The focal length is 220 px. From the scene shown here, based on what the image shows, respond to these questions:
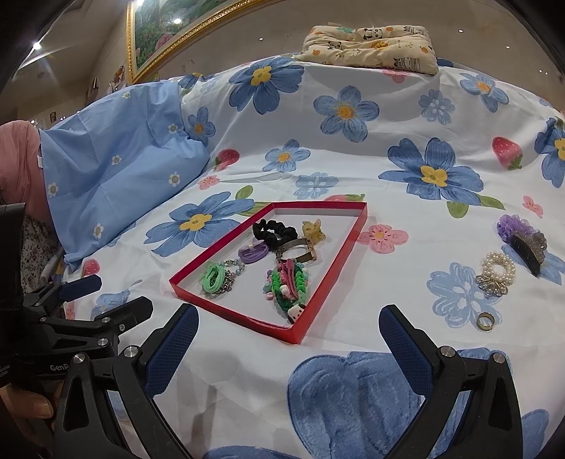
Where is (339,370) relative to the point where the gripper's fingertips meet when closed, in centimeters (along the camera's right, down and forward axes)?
(3.8, 5.8, 0.7)

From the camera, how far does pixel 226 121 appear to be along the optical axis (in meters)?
0.67

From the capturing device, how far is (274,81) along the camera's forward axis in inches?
20.93

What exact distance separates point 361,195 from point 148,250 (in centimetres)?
46.5

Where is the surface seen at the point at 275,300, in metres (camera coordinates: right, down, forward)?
(-0.013, 0.067, 0.243)

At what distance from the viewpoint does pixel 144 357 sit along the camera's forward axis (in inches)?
2.40

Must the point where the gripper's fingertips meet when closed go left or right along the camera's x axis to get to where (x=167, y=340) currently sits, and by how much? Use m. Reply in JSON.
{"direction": "left", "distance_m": 0.052}

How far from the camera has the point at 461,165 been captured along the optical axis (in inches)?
16.54

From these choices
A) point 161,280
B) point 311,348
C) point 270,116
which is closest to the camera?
point 311,348

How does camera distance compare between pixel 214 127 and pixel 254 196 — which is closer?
pixel 254 196

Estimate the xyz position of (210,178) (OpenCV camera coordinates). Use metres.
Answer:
(-0.258, -0.215, 0.678)

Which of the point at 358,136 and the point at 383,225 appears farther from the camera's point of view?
the point at 358,136

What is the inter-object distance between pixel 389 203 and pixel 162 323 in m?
0.41

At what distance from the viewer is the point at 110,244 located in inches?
18.63

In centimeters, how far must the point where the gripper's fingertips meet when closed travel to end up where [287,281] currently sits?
10.2

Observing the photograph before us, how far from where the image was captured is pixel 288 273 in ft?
0.79

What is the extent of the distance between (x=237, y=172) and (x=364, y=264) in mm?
534

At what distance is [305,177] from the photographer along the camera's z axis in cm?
54.9

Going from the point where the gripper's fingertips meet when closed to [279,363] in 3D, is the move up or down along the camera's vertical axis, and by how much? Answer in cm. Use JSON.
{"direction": "down", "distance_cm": 5.9}

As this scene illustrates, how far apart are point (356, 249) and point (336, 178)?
26.9 centimetres

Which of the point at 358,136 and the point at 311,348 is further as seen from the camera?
the point at 358,136

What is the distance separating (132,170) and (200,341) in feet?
2.32

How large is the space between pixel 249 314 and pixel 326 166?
0.46m

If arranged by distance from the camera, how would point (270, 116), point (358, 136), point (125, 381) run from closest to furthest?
point (125, 381)
point (358, 136)
point (270, 116)

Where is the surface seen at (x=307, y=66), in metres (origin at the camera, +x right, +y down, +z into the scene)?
(0.060, -0.511, 0.480)

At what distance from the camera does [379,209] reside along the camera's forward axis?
375 millimetres

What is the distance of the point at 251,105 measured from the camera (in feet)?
1.95
